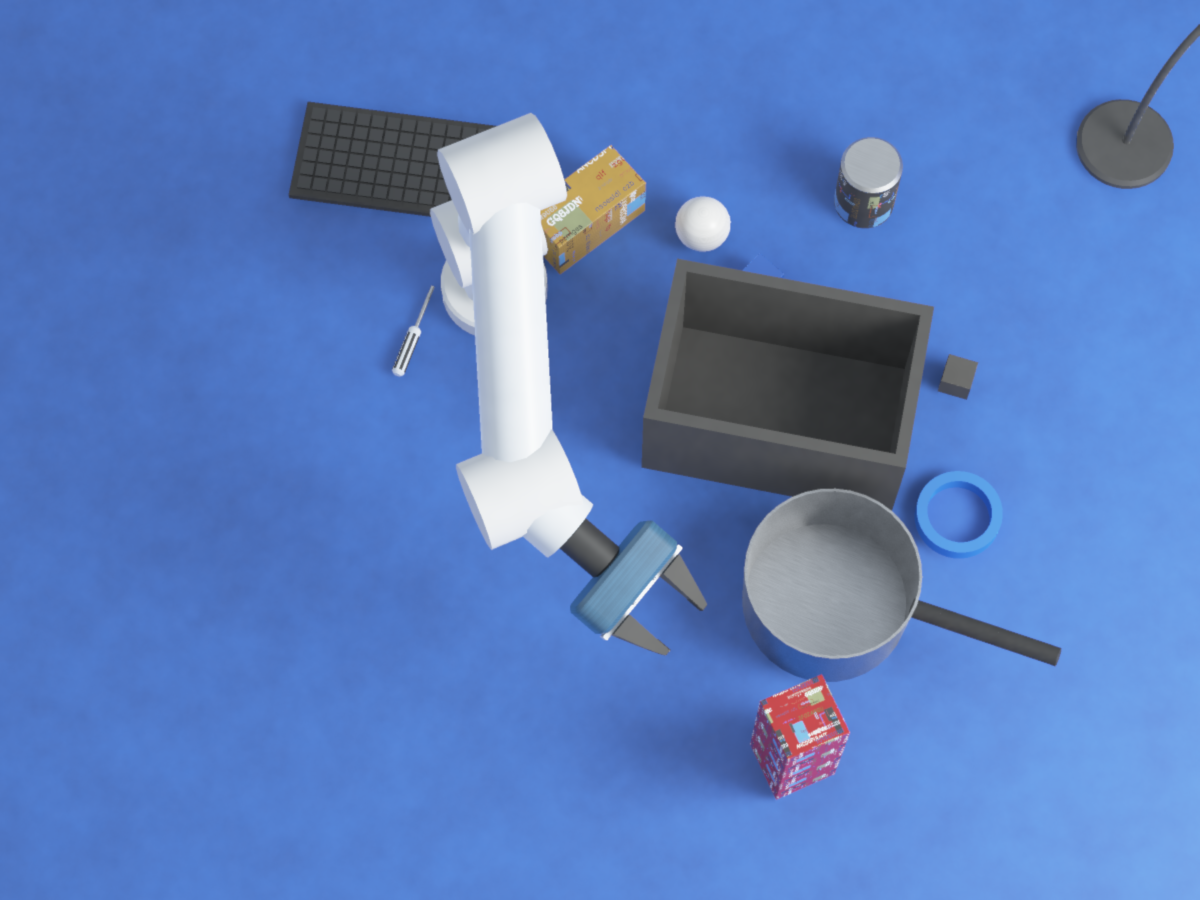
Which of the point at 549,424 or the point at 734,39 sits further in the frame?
the point at 734,39

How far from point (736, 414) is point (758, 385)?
0.151 ft

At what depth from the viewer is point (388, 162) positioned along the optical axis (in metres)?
3.20

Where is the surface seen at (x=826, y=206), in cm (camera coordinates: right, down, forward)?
(27.9, -30.0, 319.8)

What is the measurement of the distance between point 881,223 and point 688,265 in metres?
0.32

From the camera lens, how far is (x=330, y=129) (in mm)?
3217

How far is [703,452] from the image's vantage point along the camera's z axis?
298.9 cm

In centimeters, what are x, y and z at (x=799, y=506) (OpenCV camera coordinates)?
(22.9, 6.5, 298.0)

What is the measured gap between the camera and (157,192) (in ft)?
10.52

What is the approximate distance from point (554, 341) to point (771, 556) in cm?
37.5

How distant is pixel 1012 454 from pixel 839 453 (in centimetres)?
28.6

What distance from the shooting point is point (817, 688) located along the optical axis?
2782 millimetres

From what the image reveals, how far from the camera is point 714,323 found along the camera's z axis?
10.203ft

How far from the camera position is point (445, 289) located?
10.248ft

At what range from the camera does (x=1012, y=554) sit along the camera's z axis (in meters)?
3.04

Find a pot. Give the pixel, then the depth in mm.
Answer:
(845,589), 3027 mm

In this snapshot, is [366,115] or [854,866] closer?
[854,866]
